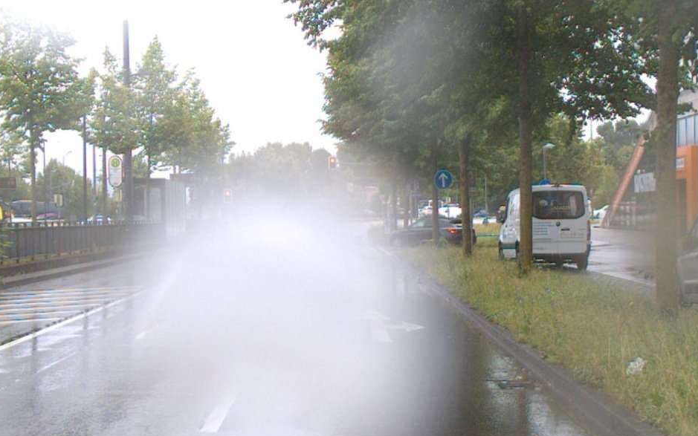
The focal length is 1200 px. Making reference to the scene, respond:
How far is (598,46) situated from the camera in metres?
25.0

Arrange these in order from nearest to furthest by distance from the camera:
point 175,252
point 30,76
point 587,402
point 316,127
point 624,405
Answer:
point 624,405 → point 587,402 → point 30,76 → point 175,252 → point 316,127

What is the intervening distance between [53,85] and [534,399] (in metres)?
21.3

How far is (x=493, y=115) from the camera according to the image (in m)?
29.5

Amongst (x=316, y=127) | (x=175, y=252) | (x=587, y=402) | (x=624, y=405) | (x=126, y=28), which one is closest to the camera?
(x=624, y=405)

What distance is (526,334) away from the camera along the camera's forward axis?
13.8 meters

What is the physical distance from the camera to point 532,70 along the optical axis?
2372cm

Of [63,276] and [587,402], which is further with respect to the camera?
[63,276]

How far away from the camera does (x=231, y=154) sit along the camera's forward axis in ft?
237

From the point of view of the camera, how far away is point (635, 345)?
10.4 meters

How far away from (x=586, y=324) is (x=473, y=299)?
7.81m

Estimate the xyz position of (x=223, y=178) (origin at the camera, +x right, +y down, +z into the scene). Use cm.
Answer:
(-765, -231, 7334)

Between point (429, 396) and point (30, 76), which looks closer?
point (30, 76)

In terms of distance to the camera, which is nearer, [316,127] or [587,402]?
[587,402]

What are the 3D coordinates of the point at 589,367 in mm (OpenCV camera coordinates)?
(2135, 1263, 10618)

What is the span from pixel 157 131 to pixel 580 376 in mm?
42752

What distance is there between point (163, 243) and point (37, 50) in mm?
22211

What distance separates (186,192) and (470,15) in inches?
1694

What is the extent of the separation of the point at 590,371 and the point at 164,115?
43.5m

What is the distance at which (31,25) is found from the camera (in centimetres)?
3210

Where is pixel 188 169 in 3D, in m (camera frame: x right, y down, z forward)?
(-8.47, -2.42, 63.42)

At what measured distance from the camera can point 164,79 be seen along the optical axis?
2063 inches

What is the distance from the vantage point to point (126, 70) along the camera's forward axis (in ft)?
173
